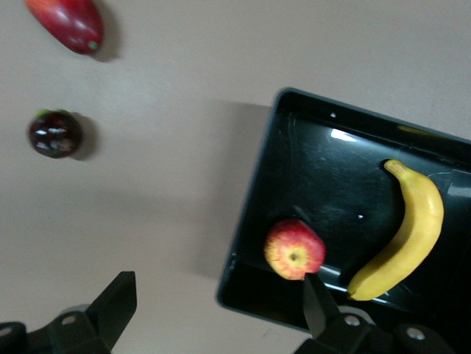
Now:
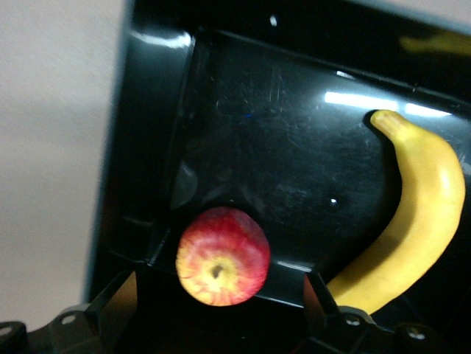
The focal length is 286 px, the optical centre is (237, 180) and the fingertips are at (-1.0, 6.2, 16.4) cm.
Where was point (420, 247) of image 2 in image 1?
[417, 245]
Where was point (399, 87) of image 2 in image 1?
[402, 146]
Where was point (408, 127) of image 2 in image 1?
[407, 170]
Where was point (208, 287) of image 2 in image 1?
[289, 266]
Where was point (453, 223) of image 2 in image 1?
[437, 230]
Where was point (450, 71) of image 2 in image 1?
[430, 141]
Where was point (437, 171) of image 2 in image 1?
[426, 198]
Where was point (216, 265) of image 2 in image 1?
[293, 253]
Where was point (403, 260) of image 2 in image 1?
[407, 254]
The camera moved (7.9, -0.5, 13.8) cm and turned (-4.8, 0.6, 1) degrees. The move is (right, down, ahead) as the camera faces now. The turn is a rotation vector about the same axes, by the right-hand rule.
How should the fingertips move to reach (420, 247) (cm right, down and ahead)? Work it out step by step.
Match in image 1: (417, 245)
Lens distortion: small
Corrected for the turn = (417, 245) rotated by (4.8, -0.6, -1) degrees = (411, 217)
Parallax in y = 217 - 247 = -30 px
Pixels from centre = 217 - 180 = 37 px
Depth = (focal length * move down - pixels from centre * move ahead) / parallax = (286 * (-0.5) - 37 * 13.8) / (-30) = (-143 - 510.6) / (-30) = -653.6 / (-30) = 21.8 cm
Right of the camera: about 14.1 cm
Down from the camera: about 5.2 cm
From the fingertips = (right, down, depth) - fingertips = (14.1, 5.2, 21.8) - (-1.0, 6.2, 16.4) = (15.1, -1.0, 5.4) cm
Between the fingers? no
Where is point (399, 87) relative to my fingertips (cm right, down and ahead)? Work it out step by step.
Match in image 1: (402, 146)
Lens distortion: small
Corrected for the turn = (402, 146) rotated by (4.8, -0.6, -1) degrees = (399, 119)
Parallax in y = 119 - 87 = 32 px
Pixels from centre = 119 - 180 = -61 px
Depth = (focal length * move down - pixels from centre * move ahead) / parallax = (286 * (-0.5) - (-61) * 13.8) / 32 = (-143 - (-841.8)) / 32 = 698.8 / 32 = 21.8 cm
Right of the camera: about 12.5 cm
Down from the camera: about -7.1 cm
From the fingertips = (right, down, depth) - fingertips = (12.5, -7.1, 21.8) - (-1.0, 6.2, 16.4) = (13.5, -13.3, 5.4) cm
Between the fingers? no
